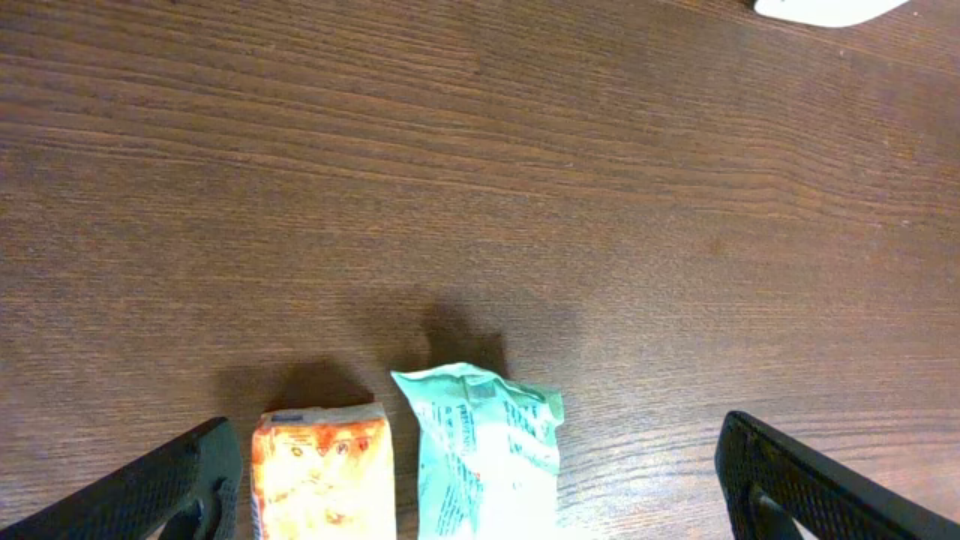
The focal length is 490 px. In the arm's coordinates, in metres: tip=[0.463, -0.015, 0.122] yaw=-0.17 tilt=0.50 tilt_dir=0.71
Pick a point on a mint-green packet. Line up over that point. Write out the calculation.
Mint-green packet: at (488, 417)
Spot straight below the gripper: (382, 323)
Offset right in the image ≈ 0.035 m
Offset up in the image ≈ -0.032 m
Image right, in the arm's axes = (cos(yaw), sin(yaw)) = (cos(-0.17), sin(-0.17)) = (0.986, -0.169)
Image up, in the arm's axes = (-sin(yaw), cos(yaw)) = (0.169, 0.986)
Move = offset right · image right + offset up · image up = 0.035 · (0.986, -0.169) + (-0.032) · (0.169, 0.986) = (0.029, -0.037) m
Goal = tip + move = (0.463, -0.015) + (0.029, -0.037) = (0.492, -0.052) m
Distance to move = √(0.029² + (-0.037)²) = 0.047 m
Lined up already (within 0.02 m)? 0.047 ≥ 0.02, so no
